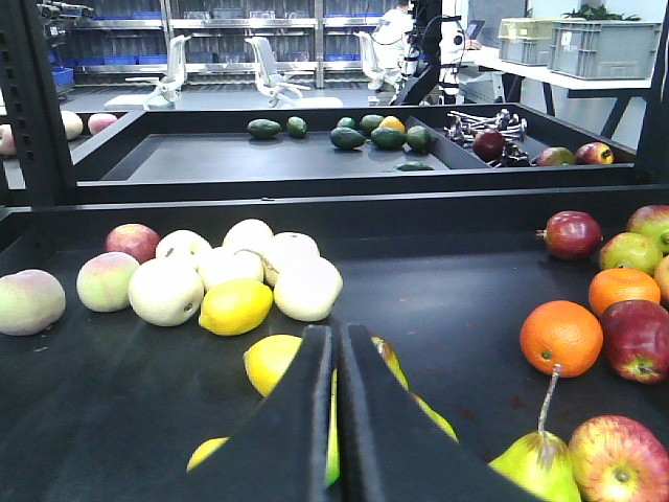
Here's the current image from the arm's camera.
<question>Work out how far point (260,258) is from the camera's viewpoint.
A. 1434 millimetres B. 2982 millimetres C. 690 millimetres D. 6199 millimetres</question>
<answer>C. 690 millimetres</answer>
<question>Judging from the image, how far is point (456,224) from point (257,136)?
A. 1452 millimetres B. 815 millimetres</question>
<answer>B. 815 millimetres</answer>
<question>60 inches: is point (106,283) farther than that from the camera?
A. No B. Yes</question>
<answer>A. No</answer>
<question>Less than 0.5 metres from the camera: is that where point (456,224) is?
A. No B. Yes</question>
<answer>A. No</answer>
